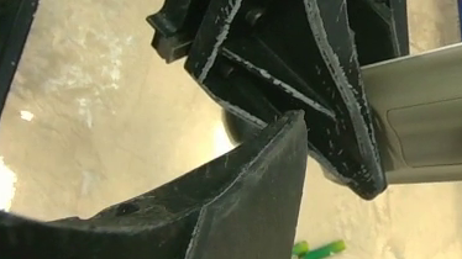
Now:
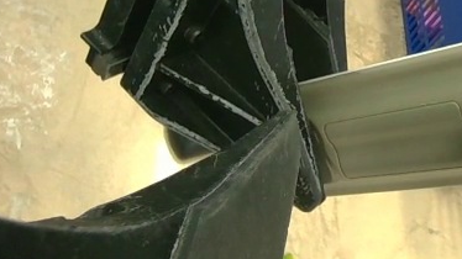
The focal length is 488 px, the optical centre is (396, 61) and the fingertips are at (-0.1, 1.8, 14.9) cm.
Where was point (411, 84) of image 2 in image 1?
out of view
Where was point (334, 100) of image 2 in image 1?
[396, 85]
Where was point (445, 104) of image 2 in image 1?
out of view
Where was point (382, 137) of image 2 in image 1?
[445, 126]
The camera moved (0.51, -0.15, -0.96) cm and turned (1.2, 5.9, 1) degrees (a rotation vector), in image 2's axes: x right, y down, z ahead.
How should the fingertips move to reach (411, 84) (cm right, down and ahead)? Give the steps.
Same point in image 1: out of view, so can't triangulate
Depth by eye ≈ 16.0 cm
Right of the camera = (x - centre x) × depth / focal length = (411 - 396) × 16.0 / 488 = 0.5 cm
Down from the camera = (y - centre y) × depth / focal length = (84 - 61) × 16.0 / 488 = 0.8 cm
Offset = (right, down, depth) - fingertips = (0.5, 0.8, 16.0) - (-0.1, 1.8, 14.9) = (0.6, -1.0, 1.1) cm
Between the fingers? maybe
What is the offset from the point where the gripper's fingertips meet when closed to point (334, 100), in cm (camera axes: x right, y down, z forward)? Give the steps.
Same point in image 1: (396, 85)
Lens distortion: small
With the camera's turn undone = (396, 85) rotated by (-1.2, -5.9, -1) degrees = (346, 96)
Shift in x = 346 - 334 = 12 px
Pixels from centre = 346 - 396 = -50 px
Depth = (focal length × move right - pixels from centre × move ahead) / shift = (488 × 0.51 - (-50) × (-0.96)) / 12 = (248.88 - 48) / 12 = 200.88 / 12 = 16.7 cm
Right of the camera = (x - centre x) × depth / focal length = (334 - 396) × 16.7 / 488 = -2.1 cm
Down from the camera = (y - centre y) × depth / focal length = (100 - 61) × 16.7 / 488 = 1.3 cm
Offset = (right, down, depth) - fingertips = (-2.1, 1.3, 16.7) - (-0.1, 1.8, 14.9) = (-2.0, -0.5, 1.8) cm
Between the fingers? no
